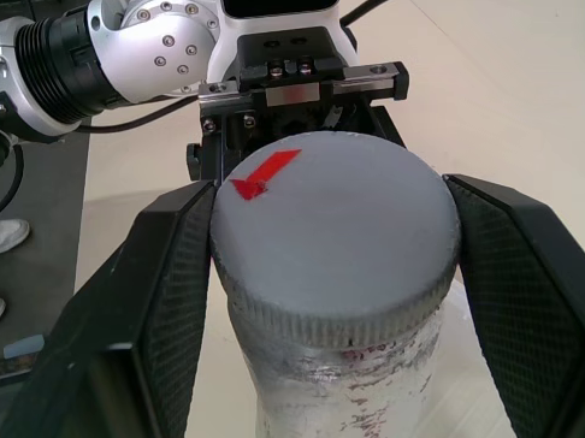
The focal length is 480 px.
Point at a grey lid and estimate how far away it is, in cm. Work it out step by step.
Position in the image: (338, 259)
Edge pixels: (212, 240), (458, 240)
Size in pixels = 458 − 212 = 246 px
Real size ≈ 4.6 cm
Distance from the camera = focal length × real size / size in pixels = 480 × 4.6 / 246 = 9.0 cm
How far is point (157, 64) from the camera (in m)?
0.243
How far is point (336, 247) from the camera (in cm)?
8.5
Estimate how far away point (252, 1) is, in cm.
16.3
